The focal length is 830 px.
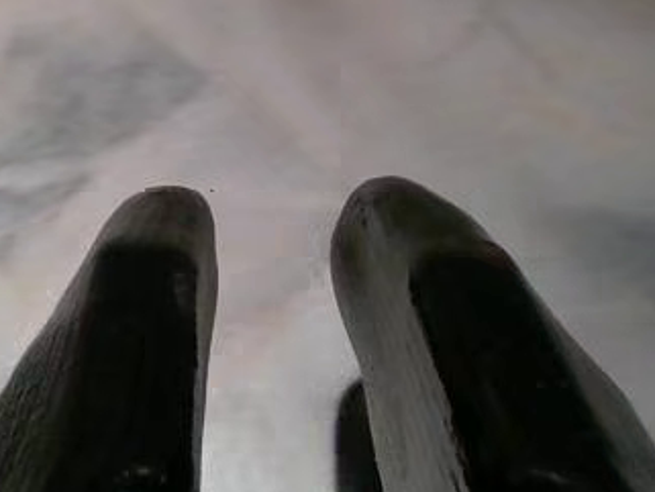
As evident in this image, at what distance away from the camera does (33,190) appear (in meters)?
0.71

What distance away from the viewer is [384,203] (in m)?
0.09

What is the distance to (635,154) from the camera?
826 mm

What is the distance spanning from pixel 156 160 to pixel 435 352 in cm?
67.1

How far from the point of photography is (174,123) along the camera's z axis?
0.72 m

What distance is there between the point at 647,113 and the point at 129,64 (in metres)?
0.49

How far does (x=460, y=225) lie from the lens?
0.09m

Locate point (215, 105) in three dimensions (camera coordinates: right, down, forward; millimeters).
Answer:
(-100, -125, 730)

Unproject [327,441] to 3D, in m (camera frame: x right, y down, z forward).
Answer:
(-0.002, 0.156, 0.694)

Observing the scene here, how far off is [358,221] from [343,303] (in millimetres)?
10

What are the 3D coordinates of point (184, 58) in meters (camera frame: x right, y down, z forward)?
(-0.130, -0.170, 0.738)

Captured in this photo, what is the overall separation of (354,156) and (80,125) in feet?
0.80

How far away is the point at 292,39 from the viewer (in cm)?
75.2

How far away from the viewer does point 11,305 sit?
69.4 cm

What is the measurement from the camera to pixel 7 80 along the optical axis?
727 millimetres

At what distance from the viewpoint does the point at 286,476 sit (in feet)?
2.26

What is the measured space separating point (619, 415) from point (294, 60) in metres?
0.70

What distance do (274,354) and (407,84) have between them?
0.27 meters
